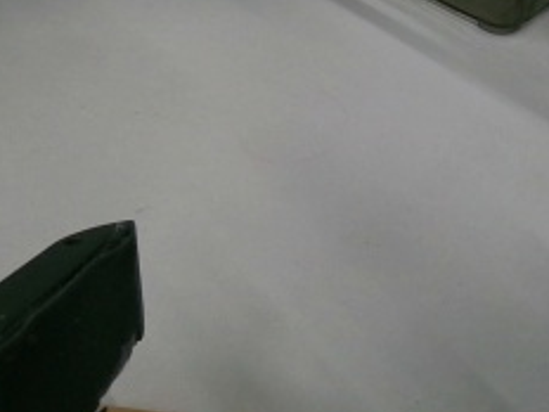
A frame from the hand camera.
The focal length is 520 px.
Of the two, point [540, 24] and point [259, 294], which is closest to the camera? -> point [259, 294]
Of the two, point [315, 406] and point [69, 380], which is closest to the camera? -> point [69, 380]
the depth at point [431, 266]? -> 13.9 cm
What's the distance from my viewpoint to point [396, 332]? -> 12.9 cm
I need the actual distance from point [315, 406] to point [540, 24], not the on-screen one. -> 17.5 cm
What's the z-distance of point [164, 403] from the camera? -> 12.8 cm
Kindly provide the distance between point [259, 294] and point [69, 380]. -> 7.7 cm
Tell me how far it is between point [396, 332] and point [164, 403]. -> 5.9 cm
